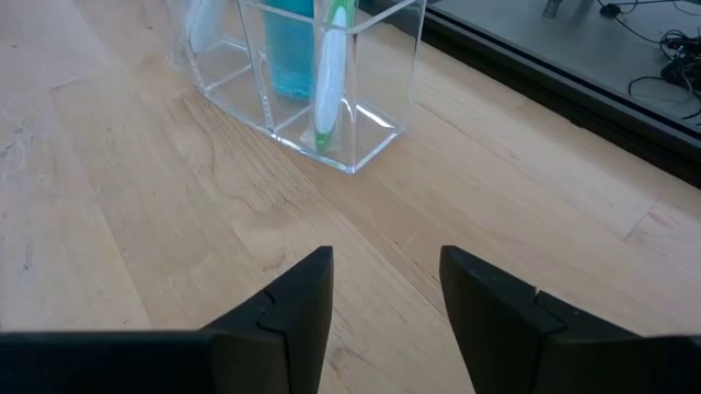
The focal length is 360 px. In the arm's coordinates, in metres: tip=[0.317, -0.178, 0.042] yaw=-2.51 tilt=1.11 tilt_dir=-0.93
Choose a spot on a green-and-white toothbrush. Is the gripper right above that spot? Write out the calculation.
Green-and-white toothbrush: at (328, 76)
Spot straight below the gripper: (381, 323)
Error right in the image ≈ -0.023 m
Error up in the image ≈ 0.112 m
Image right, in the arm's axes = (cos(yaw), sin(yaw)) = (cos(-2.51), sin(-2.51)) = (-0.807, -0.590)
Image up, in the arm's axes = (-sin(yaw), cos(yaw)) = (0.590, -0.807)
Move = error right × image right + error up × image up = -0.023 × (-0.807, -0.590) + 0.112 × (0.590, -0.807) = (0.085, -0.077) m
Target = tip + move = (0.317, -0.178) + (0.085, -0.077) = (0.402, -0.255) m
Length of the move = √(0.085² + (-0.077)²) = 0.115 m
Lined up (within 0.02 m)? 0.115 ≥ 0.02, so no
